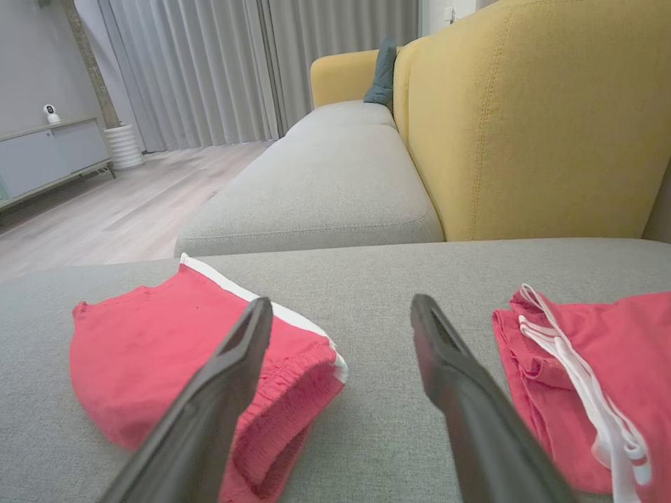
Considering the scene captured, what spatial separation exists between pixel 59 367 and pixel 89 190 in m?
3.010

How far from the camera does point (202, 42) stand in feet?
11.363

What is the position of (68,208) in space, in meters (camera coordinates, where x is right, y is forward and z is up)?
(-1.807, 2.323, 0.291)

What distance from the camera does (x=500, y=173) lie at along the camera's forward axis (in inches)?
21.15

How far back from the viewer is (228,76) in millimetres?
3568

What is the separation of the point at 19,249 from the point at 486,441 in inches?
93.48

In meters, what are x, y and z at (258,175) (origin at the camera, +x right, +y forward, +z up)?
(-0.211, 0.964, 0.208)

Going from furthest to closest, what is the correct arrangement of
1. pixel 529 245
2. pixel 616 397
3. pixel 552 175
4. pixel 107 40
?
1. pixel 107 40
2. pixel 552 175
3. pixel 529 245
4. pixel 616 397

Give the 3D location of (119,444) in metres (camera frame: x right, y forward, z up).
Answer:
(-0.146, 0.219, -0.130)

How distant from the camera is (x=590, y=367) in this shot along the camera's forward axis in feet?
0.717

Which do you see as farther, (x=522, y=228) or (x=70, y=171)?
(x=70, y=171)

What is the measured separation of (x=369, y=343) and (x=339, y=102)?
270.5 centimetres

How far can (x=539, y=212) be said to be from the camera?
54.6cm

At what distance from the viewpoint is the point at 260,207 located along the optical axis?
0.743 metres

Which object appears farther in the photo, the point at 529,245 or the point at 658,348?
the point at 529,245

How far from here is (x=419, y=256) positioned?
1.452 ft

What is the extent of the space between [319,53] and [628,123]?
3.470 m

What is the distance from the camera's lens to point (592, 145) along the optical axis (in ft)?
1.623

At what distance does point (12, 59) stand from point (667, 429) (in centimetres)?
371.4

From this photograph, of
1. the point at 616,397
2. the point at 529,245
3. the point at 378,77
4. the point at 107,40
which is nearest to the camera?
the point at 616,397

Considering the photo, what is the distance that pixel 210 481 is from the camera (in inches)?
2.46

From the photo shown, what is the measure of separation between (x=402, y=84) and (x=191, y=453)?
6.140 ft
